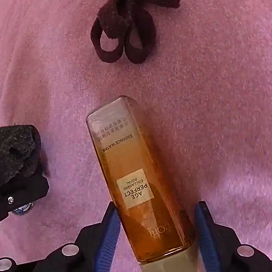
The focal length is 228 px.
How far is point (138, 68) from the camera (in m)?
0.127
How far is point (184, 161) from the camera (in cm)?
11.5
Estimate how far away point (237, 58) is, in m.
0.102
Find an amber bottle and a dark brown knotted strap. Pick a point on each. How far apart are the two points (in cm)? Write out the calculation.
Amber bottle: at (146, 194), depth ≈ 10.1 cm
Dark brown knotted strap: at (133, 10), depth ≈ 11.4 cm
Difference across the image ≈ 10.2 cm
Depth difference = 11.4 - 10.1 = 1.3 cm
Total distance = √(difference across the image² + depth difference²) = √(10.2² + 1.3²) = 10.3 cm
